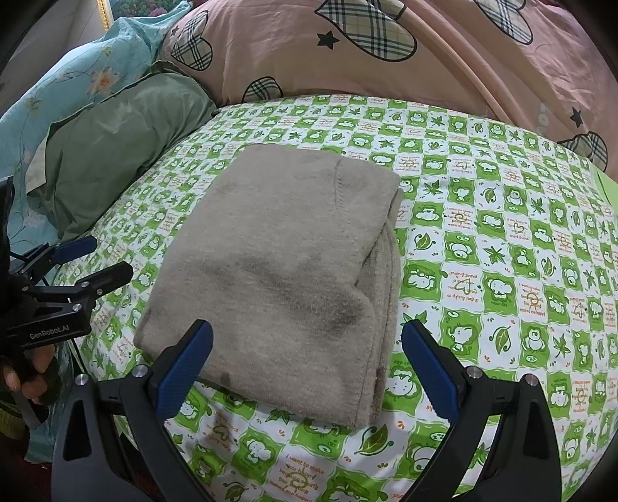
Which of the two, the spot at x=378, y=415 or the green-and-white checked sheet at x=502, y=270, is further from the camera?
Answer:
the green-and-white checked sheet at x=502, y=270
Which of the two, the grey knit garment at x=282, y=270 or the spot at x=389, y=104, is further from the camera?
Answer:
the spot at x=389, y=104
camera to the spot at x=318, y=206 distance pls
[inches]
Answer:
8.7 in
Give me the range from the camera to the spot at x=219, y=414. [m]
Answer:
0.161 m
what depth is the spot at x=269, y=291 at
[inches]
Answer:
7.2 in
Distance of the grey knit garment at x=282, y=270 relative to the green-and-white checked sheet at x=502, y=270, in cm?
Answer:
21.1 cm
